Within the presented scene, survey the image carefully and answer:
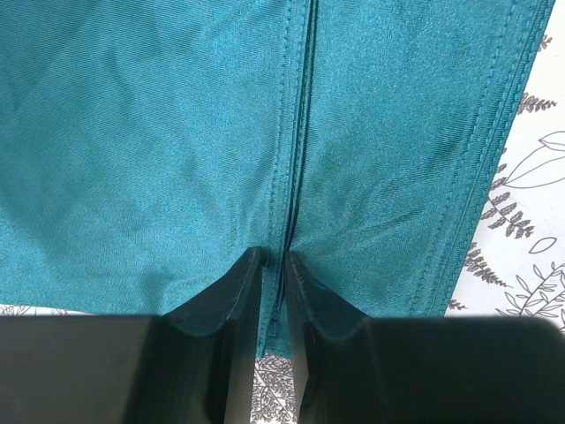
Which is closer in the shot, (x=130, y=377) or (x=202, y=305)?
(x=130, y=377)

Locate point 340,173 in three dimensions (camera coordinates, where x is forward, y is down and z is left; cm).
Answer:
(13.1, -1.6, -2.4)

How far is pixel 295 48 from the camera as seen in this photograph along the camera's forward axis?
119mm

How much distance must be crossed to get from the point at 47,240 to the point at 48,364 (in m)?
0.172

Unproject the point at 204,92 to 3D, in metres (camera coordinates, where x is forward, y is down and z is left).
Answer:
(0.133, -0.047, 0.027)

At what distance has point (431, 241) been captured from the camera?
132 millimetres

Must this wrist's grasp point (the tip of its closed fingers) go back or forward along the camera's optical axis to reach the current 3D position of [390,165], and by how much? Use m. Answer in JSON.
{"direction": "back", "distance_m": 0.023}

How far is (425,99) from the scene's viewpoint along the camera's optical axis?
11.7 cm

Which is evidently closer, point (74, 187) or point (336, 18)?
point (336, 18)

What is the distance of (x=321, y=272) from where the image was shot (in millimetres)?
147

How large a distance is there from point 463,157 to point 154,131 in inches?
4.68

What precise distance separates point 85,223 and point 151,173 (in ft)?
0.155

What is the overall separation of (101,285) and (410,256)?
0.151 m

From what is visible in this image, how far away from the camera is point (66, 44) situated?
0.138 meters

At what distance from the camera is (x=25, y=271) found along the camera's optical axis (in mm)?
185

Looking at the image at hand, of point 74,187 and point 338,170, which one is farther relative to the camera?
point 74,187

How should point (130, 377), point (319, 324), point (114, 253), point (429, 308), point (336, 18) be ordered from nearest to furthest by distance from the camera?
point (130, 377)
point (319, 324)
point (336, 18)
point (429, 308)
point (114, 253)

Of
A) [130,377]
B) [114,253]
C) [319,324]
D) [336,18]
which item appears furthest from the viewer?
[114,253]

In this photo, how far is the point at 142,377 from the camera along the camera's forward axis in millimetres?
30

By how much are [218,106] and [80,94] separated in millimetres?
62

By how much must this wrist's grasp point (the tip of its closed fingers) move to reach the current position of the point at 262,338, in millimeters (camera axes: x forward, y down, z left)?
(17, 41, 5)

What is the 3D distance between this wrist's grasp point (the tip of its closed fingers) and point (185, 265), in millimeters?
43

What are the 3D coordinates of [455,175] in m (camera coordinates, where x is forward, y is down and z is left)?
(0.123, -0.014, -0.064)

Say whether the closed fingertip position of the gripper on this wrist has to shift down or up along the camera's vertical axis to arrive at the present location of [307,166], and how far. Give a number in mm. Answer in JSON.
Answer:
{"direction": "up", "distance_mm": 37}

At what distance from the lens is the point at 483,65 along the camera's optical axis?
0.109 metres

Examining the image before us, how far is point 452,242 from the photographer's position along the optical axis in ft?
0.430

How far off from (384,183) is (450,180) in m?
0.023
